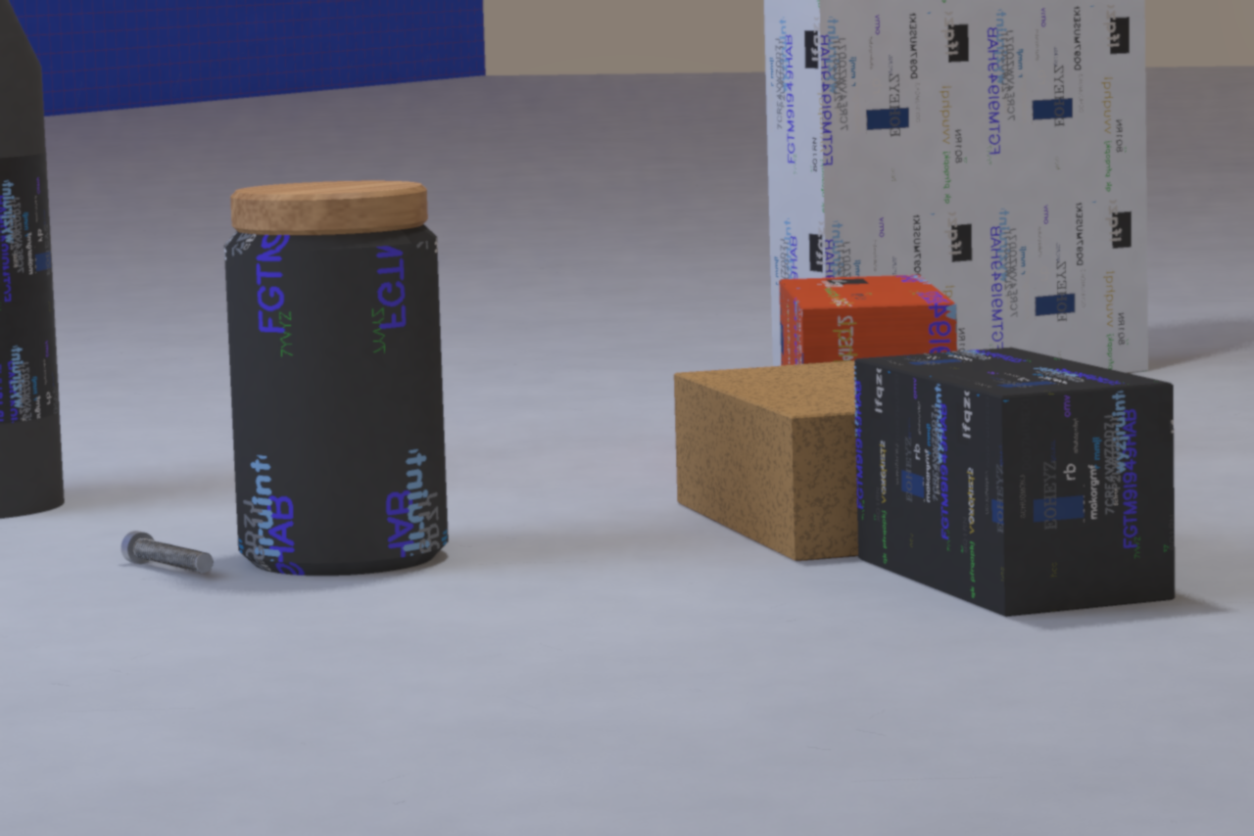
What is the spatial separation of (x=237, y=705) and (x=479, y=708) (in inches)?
3.01

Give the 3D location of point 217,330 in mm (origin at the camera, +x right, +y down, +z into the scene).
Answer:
(-256, -55, 2126)

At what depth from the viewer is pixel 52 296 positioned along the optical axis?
4.717 feet

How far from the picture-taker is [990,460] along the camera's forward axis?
1.15 metres

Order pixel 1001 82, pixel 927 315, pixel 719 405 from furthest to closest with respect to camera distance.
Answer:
pixel 1001 82
pixel 927 315
pixel 719 405

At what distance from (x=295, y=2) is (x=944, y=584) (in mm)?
4903

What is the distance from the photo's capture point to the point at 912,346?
1.45 m

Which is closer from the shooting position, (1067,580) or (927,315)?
(1067,580)

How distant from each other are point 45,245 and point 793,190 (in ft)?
1.41

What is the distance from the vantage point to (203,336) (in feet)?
6.87

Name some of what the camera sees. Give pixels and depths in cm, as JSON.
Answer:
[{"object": "bolt", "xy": [164, 553], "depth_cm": 127.8}]

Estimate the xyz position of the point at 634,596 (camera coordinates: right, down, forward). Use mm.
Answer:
(3, 63, 1204)

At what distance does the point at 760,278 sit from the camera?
235.6 cm

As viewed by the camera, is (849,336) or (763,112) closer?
(849,336)

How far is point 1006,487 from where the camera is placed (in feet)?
3.74

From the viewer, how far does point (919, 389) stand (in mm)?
1198

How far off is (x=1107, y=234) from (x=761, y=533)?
0.53 metres

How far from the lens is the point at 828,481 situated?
126.1cm
